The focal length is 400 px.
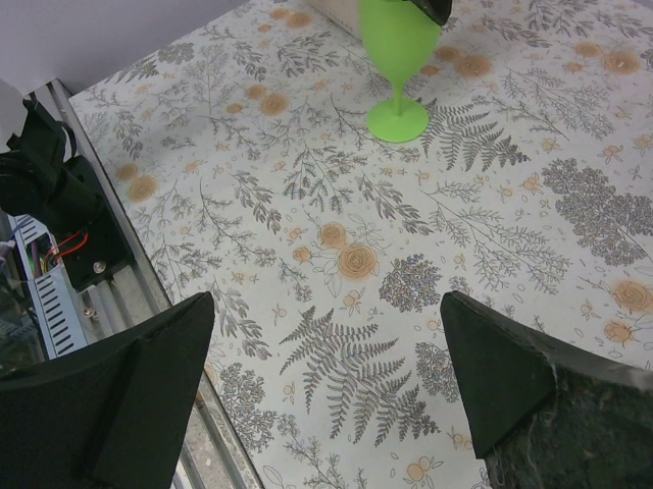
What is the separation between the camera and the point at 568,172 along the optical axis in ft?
1.381

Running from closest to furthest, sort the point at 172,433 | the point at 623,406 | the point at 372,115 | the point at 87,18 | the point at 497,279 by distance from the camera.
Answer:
the point at 623,406 < the point at 172,433 < the point at 497,279 < the point at 372,115 < the point at 87,18

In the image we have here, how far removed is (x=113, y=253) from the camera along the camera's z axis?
444 mm

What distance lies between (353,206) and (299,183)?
72 millimetres

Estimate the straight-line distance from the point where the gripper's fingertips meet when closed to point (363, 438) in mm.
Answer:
232

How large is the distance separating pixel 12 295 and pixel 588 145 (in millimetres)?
660

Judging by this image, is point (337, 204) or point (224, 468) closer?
point (224, 468)

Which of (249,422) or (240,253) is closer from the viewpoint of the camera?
(249,422)

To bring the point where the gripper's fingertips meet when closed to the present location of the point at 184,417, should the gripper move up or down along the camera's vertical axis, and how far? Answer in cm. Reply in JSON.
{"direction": "down", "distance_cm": 3.2}

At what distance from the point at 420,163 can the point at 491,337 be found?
0.375 meters

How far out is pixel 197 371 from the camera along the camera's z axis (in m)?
0.131

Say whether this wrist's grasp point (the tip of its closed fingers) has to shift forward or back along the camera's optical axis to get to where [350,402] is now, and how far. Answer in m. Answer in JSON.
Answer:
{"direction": "forward", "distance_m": 0.197}

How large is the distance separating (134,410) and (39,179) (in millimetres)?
389

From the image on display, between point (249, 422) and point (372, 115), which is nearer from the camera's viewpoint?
point (249, 422)

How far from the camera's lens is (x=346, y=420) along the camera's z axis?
0.340 m

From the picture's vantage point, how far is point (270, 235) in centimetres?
43.8

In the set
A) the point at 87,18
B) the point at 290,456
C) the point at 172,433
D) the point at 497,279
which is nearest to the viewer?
the point at 172,433

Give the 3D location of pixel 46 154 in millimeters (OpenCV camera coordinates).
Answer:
(-274, -92, 382)

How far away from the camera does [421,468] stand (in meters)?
0.316

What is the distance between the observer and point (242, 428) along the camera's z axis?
34.9 centimetres

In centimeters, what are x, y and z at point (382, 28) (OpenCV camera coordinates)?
(4.6, -19.6, 35.0)

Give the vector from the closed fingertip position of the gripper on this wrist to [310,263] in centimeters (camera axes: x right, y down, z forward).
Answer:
(-2.0, -0.4, 26.6)

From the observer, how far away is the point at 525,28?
535mm

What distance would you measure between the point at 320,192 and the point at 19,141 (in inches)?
11.32

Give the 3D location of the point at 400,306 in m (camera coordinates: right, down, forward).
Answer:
(0.067, 0.054, 0.381)

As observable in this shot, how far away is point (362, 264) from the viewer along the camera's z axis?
16.01 inches

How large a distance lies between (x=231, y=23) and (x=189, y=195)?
1.105 feet
